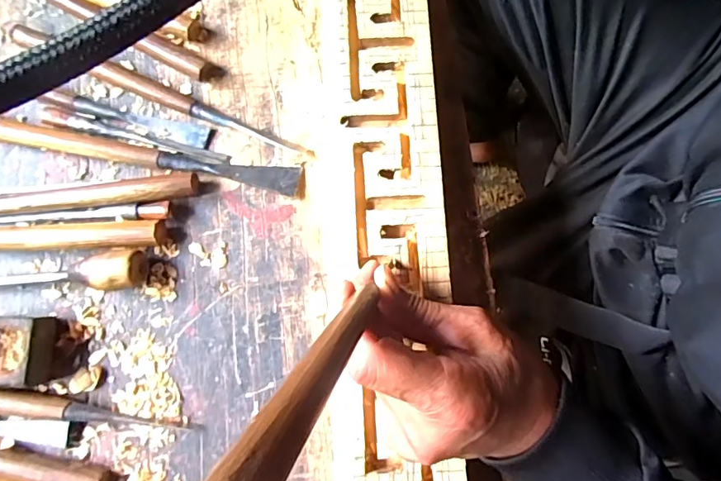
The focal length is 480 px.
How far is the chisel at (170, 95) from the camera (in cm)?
37.9
